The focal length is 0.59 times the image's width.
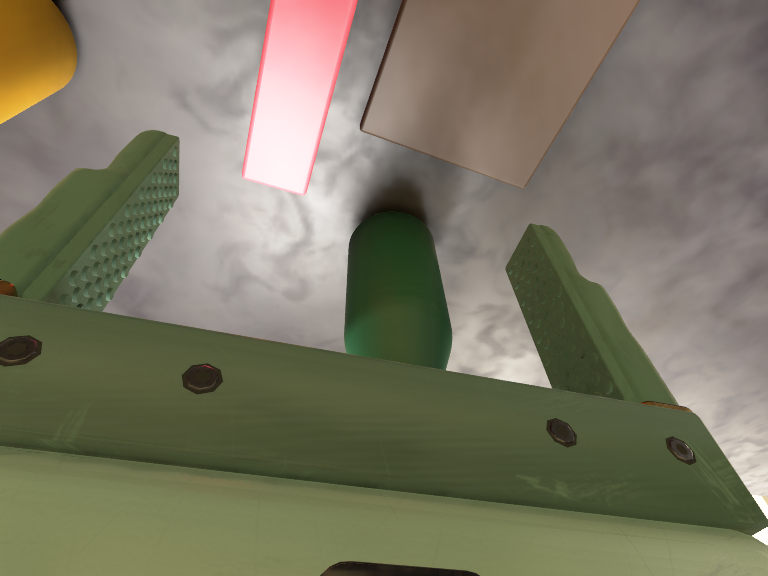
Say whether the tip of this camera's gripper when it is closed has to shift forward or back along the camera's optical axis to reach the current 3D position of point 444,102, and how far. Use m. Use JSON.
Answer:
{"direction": "forward", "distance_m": 0.083}

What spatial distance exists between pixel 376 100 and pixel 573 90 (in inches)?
3.86

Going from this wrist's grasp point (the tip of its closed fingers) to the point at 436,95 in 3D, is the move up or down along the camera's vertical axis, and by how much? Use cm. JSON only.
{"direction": "up", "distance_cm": 7.0}

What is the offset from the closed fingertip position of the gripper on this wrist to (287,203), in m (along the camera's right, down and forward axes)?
(-0.049, -0.025, 0.125)

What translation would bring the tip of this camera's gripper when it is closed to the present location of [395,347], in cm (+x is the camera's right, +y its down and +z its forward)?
(1.3, 5.1, 5.0)

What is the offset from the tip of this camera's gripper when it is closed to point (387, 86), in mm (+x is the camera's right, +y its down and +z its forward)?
(9, -73, 77)

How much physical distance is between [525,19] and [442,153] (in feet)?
0.233

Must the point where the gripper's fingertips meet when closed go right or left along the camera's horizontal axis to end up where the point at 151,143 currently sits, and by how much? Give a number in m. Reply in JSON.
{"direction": "left", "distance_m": 0.054}

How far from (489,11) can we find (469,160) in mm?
70

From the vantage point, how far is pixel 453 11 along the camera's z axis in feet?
0.684

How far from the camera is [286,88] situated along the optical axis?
0.187m

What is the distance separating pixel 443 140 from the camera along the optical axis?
246 millimetres

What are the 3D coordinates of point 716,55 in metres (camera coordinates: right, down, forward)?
(0.165, -0.115, 0.231)

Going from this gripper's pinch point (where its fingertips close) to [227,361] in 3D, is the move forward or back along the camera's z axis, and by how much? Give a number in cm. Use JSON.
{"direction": "back", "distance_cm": 8.9}

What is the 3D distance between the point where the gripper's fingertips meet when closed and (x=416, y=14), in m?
0.116

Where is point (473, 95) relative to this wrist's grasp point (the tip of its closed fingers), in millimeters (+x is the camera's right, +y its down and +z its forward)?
(52, -70, 81)

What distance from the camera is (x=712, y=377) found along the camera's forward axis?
38.9 cm

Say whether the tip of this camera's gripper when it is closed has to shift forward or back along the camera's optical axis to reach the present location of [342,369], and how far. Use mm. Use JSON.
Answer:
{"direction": "back", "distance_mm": 85}

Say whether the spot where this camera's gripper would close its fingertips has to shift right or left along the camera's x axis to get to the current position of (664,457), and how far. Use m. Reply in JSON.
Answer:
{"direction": "right", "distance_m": 0.050}

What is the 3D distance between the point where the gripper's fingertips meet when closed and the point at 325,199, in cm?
12.9
